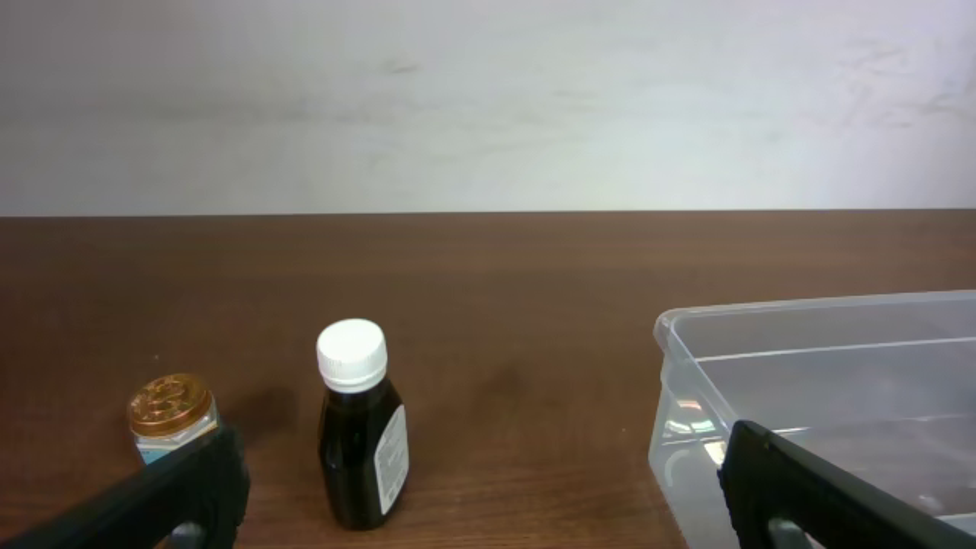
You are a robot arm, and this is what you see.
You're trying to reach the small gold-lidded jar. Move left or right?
left
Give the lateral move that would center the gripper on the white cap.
57 mm left
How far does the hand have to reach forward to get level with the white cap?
about 103 mm
